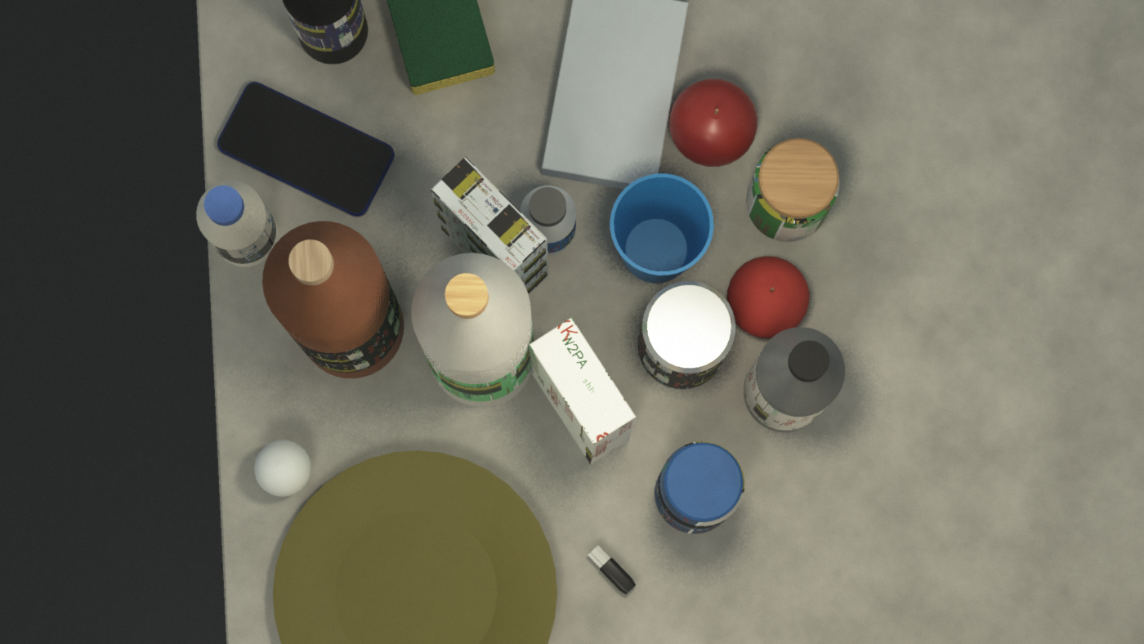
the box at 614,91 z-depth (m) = 1.88
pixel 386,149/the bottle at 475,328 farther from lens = pixel 386,149
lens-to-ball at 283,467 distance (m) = 1.81
